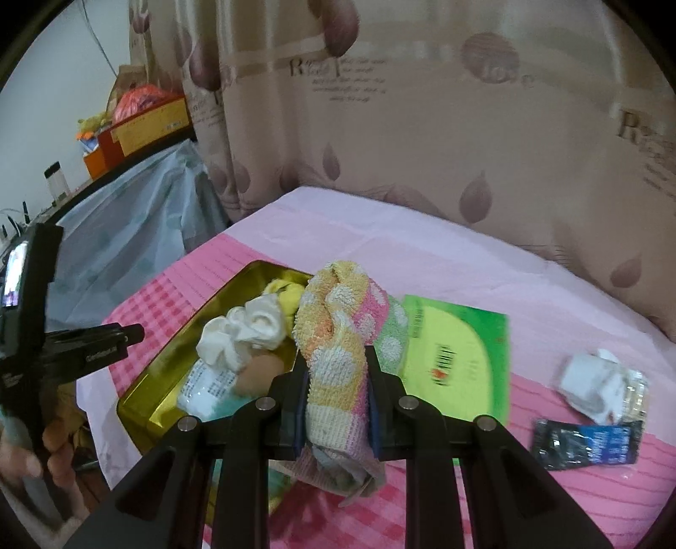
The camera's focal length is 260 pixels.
(1) i need the depth for pixel (x=335, y=281)
Solution: ~13.9cm
(2) For this image, determine the depth of the leaf-printed curtain @ (x=423, y=148).
Solution: ~34.9cm
(3) 20cm: is the towel @ (x=338, y=338) farther than that from the camera? Return a boolean.
Solution: False
(4) At what distance from the camera does the green tissue pack @ (x=461, y=355) appear?
Solution: ~16.6cm
(5) Does pixel (x=468, y=305) lie beyond 10cm of the camera? Return a boolean.
Solution: True
(6) does the scrunchie @ (x=245, y=334) exceed 8.7cm in distance from the camera
Return a boolean.
Solution: True
(7) The tray @ (x=178, y=342) and pixel (x=410, y=271): which is further from the camera?
Solution: Pixel (x=410, y=271)
(8) If I'm looking through this camera, how far away is pixel (x=302, y=397)?
Solution: ~8.4cm
